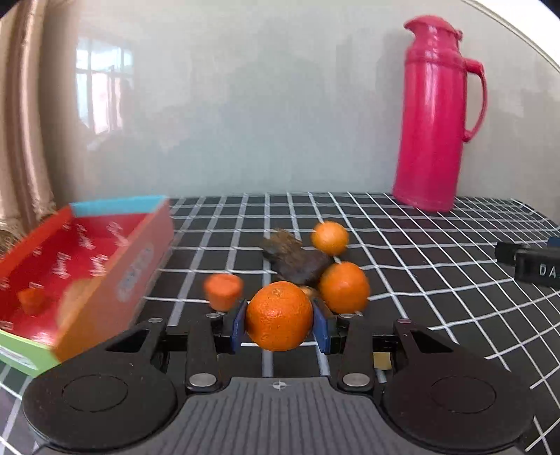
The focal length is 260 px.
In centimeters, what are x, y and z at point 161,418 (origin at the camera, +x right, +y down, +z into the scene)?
(-2.6, 3.9, 4.3)

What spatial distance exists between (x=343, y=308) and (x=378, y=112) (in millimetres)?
435

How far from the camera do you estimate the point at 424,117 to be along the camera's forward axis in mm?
376

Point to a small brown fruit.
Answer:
(310, 291)

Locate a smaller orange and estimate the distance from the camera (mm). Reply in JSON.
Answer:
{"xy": [330, 237], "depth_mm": 282}

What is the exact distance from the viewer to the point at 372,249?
1.021ft

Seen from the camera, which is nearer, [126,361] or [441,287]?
[126,361]

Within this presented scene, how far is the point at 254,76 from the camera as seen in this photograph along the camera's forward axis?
415 millimetres

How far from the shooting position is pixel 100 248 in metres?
0.295

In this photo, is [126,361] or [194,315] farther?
[194,315]

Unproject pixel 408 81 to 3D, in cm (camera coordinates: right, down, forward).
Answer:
(23.8, -29.5, 37.4)

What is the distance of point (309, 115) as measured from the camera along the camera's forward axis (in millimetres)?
457

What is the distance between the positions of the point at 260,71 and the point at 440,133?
34.9 cm

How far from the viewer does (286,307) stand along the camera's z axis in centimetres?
12.0

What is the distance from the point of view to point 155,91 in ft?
1.342

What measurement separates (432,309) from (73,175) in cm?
72.0

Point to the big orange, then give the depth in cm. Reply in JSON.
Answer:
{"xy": [279, 317], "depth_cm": 11.8}

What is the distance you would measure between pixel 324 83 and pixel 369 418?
51.6 centimetres

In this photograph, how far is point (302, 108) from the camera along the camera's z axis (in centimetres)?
45.0

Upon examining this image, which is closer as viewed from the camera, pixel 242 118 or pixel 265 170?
pixel 242 118

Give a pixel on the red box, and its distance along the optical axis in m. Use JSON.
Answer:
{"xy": [116, 277], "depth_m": 0.173}

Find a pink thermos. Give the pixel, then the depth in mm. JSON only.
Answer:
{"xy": [436, 116], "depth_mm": 363}
